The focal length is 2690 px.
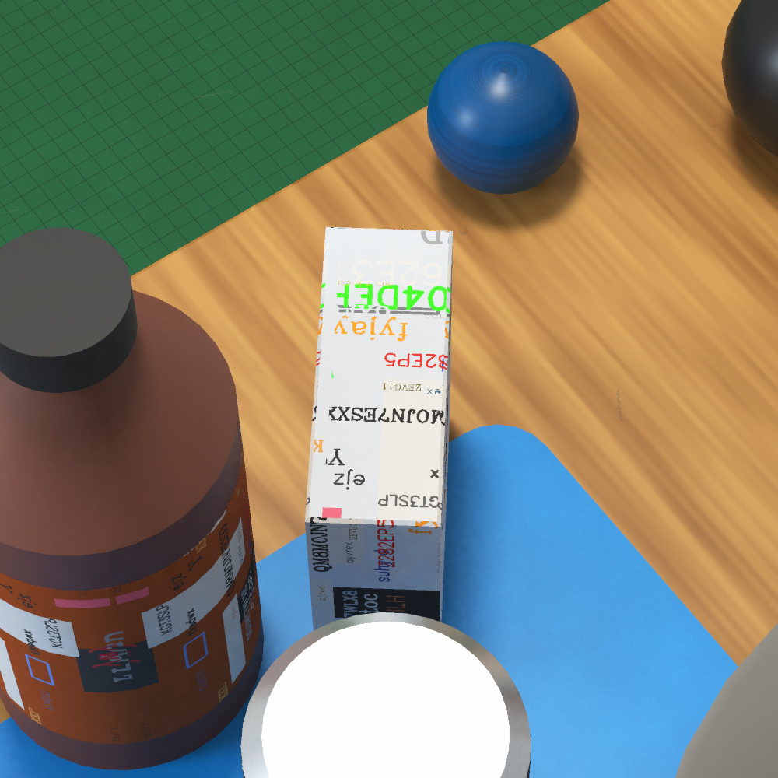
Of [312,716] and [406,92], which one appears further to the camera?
[406,92]

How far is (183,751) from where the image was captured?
0.629 meters

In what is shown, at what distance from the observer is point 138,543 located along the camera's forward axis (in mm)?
541

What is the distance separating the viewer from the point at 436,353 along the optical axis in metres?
0.592

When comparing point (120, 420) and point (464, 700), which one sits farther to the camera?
point (120, 420)

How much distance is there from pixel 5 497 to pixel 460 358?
18.2 centimetres

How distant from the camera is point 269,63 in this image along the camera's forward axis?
180.6cm

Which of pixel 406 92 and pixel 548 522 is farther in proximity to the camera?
pixel 406 92

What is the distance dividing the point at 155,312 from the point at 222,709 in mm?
119

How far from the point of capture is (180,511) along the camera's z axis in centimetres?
54.3

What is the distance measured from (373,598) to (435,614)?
15mm

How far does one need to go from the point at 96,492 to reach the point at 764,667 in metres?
0.175

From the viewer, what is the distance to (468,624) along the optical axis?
2.127ft

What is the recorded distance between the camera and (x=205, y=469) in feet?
1.790

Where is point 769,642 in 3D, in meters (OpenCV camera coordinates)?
(0.088, 0.059, 0.625)

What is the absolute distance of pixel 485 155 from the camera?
2.261 ft

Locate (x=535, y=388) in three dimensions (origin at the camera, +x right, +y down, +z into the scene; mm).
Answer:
(37, 0, 684)

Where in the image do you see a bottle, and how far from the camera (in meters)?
(117, 514), 0.537 meters
